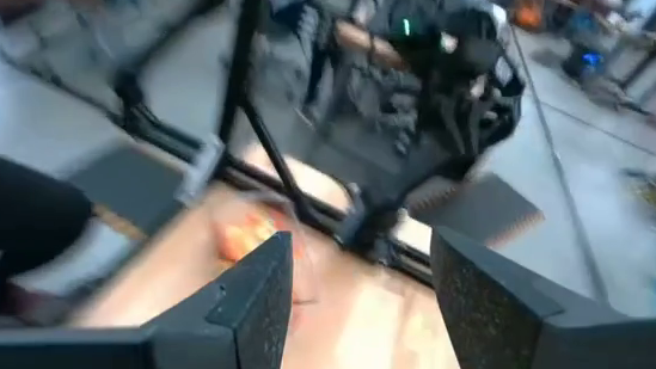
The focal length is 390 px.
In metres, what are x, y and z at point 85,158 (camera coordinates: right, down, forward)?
(-1.172, -0.127, 1.843)

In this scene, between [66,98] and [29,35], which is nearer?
[66,98]

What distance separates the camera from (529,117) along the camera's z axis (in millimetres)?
4552

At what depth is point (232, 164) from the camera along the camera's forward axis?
92.4 cm

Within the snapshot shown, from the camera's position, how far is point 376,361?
0.68 metres

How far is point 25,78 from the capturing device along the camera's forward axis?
214.8cm

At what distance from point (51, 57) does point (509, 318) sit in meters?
3.02

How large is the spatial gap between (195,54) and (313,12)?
4.106 feet

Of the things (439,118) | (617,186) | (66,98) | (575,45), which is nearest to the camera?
(439,118)

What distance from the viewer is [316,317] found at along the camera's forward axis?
27.92 inches

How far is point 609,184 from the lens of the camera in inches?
149.95

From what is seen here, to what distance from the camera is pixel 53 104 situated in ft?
6.78

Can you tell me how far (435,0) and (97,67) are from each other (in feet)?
8.41

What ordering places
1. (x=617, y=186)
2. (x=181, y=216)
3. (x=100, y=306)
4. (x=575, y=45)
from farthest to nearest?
1. (x=575, y=45)
2. (x=617, y=186)
3. (x=181, y=216)
4. (x=100, y=306)

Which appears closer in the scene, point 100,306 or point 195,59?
point 100,306

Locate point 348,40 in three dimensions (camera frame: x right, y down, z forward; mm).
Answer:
(99, -707, 1913)

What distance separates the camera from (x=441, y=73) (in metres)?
0.52

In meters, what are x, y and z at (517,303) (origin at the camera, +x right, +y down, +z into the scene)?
(0.033, 0.021, 0.067)

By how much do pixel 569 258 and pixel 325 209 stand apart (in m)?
2.44

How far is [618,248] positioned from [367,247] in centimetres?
295.5

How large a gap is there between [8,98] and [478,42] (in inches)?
94.19

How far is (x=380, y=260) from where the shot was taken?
857 mm

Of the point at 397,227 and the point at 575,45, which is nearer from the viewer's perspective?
the point at 397,227
